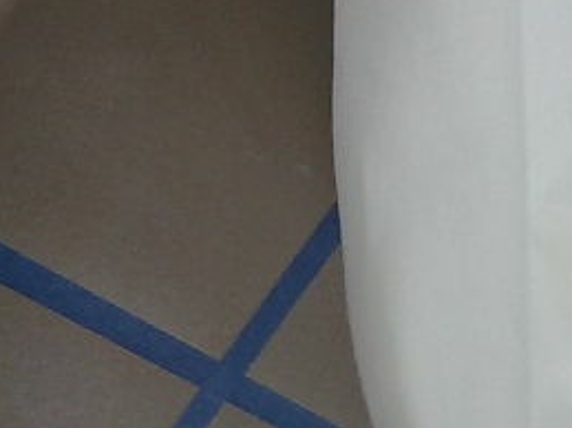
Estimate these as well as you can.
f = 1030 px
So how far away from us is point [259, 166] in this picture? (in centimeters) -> 32.0
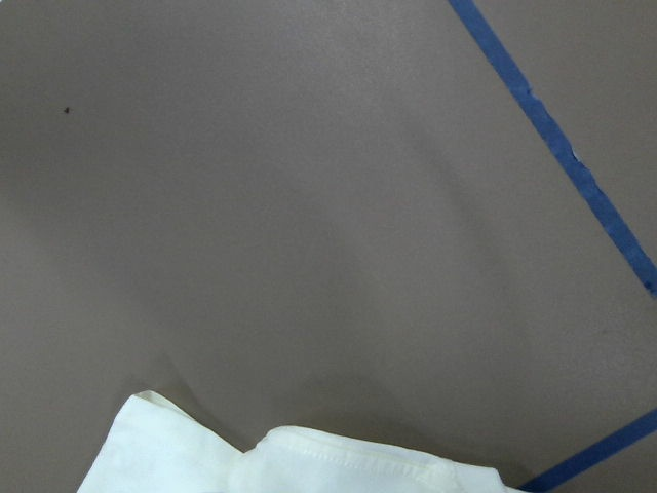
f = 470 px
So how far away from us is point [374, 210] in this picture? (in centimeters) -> 25.8
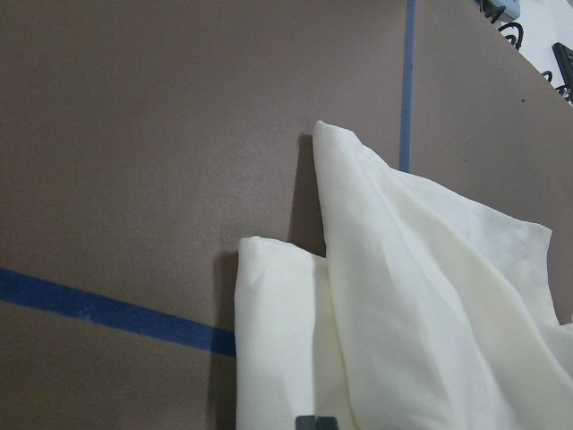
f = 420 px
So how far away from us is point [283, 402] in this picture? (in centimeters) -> 17.7
